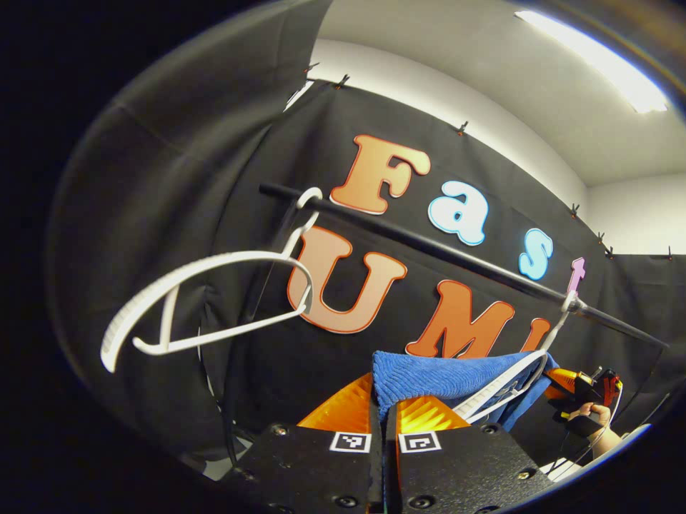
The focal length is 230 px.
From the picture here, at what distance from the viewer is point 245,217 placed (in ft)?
2.222

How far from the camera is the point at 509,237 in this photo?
2.173ft

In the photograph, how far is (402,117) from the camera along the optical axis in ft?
2.353

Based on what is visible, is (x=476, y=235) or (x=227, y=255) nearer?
(x=227, y=255)

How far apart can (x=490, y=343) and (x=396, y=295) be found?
0.404m

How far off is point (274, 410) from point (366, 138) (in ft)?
3.791

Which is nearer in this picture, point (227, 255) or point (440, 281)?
point (227, 255)

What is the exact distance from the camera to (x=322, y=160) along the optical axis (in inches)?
26.87

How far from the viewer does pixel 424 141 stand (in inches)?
27.64

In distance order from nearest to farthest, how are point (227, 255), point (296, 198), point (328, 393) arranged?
point (227, 255), point (296, 198), point (328, 393)

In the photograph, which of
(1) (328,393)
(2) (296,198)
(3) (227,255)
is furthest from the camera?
(1) (328,393)

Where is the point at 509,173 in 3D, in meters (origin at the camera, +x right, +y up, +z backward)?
(0.669, 0.405, -0.699)

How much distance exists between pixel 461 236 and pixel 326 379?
68.0cm

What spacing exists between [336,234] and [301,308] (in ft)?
1.015

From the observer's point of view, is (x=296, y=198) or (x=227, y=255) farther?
(x=296, y=198)

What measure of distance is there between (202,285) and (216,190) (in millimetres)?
340

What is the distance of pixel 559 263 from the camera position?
63.9 cm

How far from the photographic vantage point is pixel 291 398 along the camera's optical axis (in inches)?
24.95

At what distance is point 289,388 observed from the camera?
2.095 feet

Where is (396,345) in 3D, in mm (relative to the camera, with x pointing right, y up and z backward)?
(152, -302, -619)

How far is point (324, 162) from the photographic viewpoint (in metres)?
0.681

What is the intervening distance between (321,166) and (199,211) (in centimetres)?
41.2

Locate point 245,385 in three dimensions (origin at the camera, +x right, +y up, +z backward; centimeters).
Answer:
(-38.2, -51.6, -65.1)
